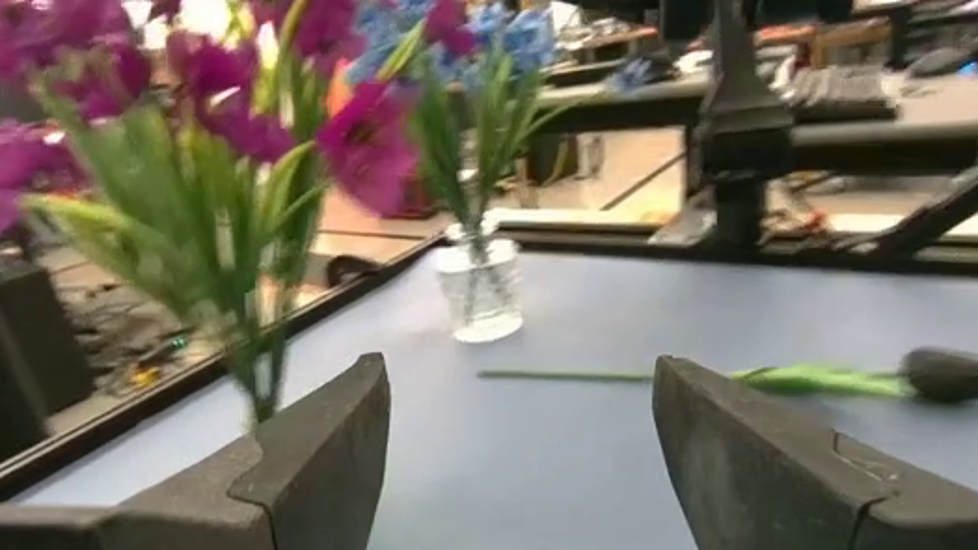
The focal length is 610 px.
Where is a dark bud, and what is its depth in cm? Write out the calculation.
Location: (950, 375)
Endpoints: (946, 401), (952, 351)
Size in the image = √((952 - 946)² + (401 - 351)²) = 50 px
Real size ≈ 3.1 cm
Depth = focal length × real size / size in the image = 610 × 3.1 / 50 = 37.8 cm
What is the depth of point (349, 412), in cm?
8.0
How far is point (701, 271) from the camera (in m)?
0.607
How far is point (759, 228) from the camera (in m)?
0.609
